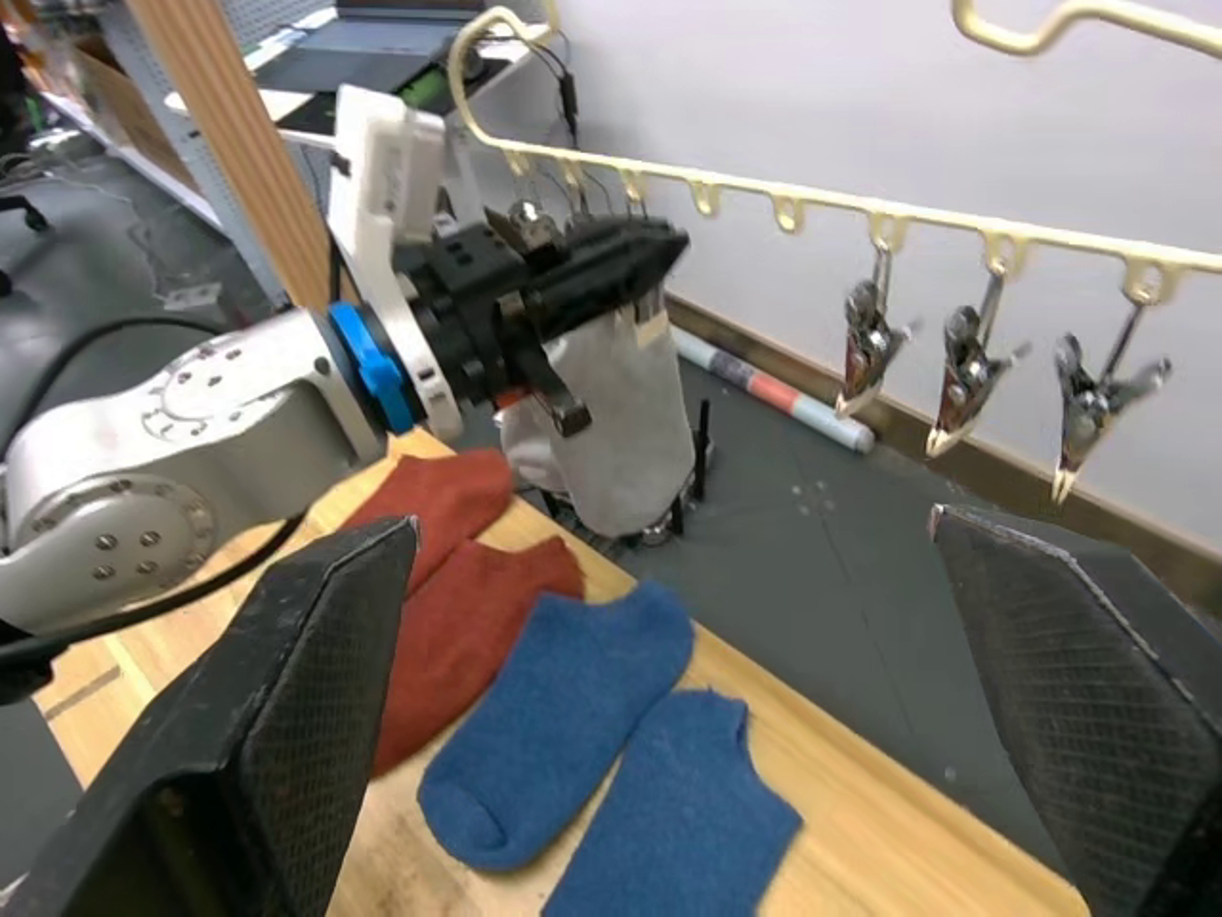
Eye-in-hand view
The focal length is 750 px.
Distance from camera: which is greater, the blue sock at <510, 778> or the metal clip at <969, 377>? The blue sock.
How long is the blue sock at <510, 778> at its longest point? 17.0 cm.
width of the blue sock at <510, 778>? 7.5 cm.
